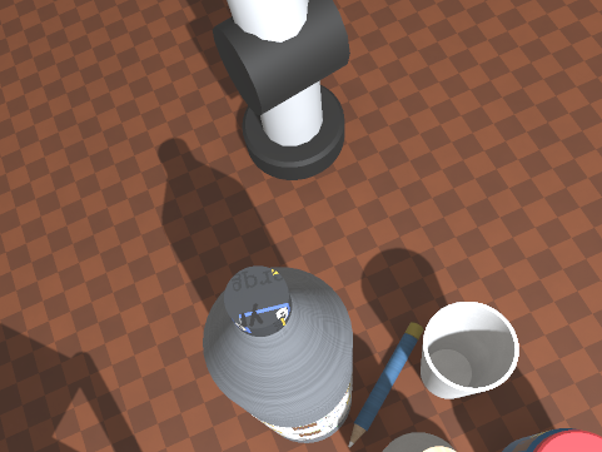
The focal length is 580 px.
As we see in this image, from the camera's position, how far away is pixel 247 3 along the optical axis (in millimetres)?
466

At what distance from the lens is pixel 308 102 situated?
56.6 cm

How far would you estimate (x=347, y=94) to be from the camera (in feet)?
2.240

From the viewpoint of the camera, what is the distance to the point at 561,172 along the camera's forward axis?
2.037 feet

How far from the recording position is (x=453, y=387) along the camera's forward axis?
43.0cm

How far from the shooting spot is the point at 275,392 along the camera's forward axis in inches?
11.95

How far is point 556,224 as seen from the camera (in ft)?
1.960

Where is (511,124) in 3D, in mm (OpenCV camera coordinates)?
(224, -106, 649)

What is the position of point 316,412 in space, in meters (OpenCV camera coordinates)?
(0.009, 0.114, 0.349)

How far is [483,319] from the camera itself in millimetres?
469

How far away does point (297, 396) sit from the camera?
308mm

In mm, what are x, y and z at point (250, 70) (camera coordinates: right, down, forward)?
(-41, -125, 489)
